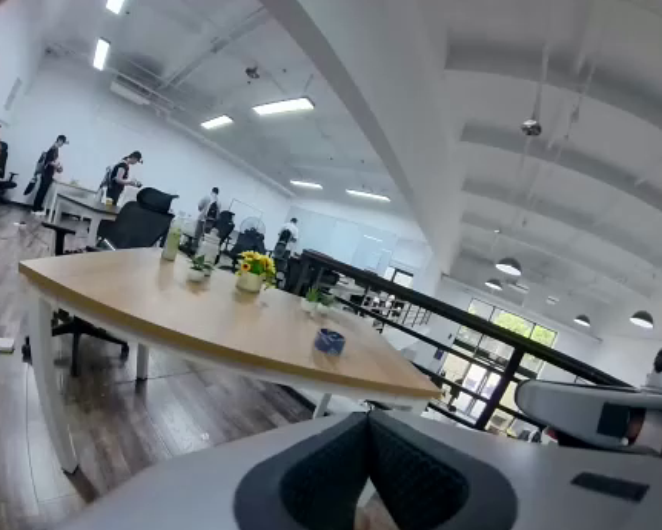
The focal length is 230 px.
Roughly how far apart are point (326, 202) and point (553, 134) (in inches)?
205.75

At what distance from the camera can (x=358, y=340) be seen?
0.835 metres

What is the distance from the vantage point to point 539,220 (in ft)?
11.912

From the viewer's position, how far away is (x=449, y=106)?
2691mm

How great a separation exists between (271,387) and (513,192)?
5.011 metres

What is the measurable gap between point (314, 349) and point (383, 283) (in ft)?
2.886

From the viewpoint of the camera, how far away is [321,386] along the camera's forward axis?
501 mm

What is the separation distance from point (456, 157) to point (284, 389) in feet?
14.113

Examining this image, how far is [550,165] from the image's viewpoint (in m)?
2.531

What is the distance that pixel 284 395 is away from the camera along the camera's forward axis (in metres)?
1.464

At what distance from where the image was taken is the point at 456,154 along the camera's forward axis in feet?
11.560

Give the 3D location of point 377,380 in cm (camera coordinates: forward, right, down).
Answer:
(53.3, 11.3, 29.3)

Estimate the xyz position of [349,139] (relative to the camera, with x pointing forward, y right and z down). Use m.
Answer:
(4.261, 0.297, -2.418)

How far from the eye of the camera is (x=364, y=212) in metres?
6.100

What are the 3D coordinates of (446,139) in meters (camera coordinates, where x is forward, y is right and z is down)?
(3.034, 1.624, -1.929)

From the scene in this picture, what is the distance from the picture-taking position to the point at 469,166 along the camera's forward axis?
370.4 centimetres

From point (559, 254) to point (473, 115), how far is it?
12.066 feet

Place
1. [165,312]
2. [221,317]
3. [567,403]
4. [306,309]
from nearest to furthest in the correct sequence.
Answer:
[567,403], [165,312], [221,317], [306,309]

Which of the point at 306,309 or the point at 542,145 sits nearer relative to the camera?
the point at 306,309

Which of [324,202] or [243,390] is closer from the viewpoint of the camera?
[243,390]

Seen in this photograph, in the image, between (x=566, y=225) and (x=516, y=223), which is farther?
(x=516, y=223)

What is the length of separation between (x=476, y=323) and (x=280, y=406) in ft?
4.269

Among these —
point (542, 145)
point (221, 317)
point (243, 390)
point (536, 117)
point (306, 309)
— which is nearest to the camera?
point (221, 317)
